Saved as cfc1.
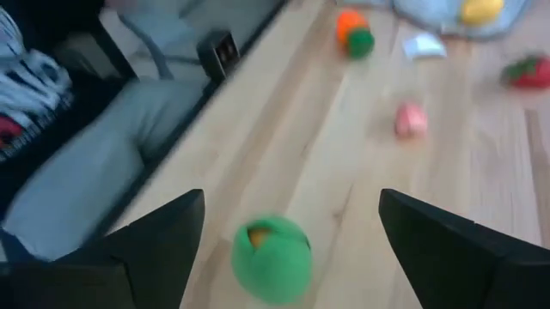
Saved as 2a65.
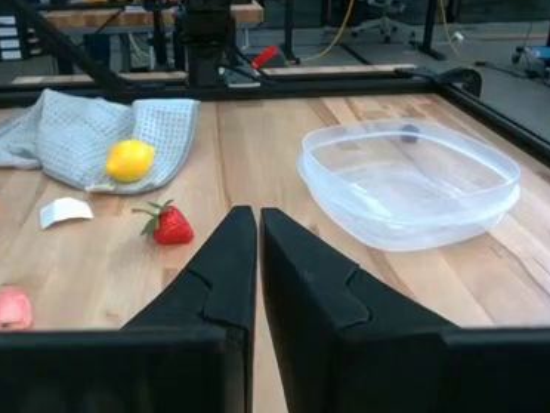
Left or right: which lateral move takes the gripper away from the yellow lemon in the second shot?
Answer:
Right
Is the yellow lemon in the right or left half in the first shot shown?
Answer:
Right
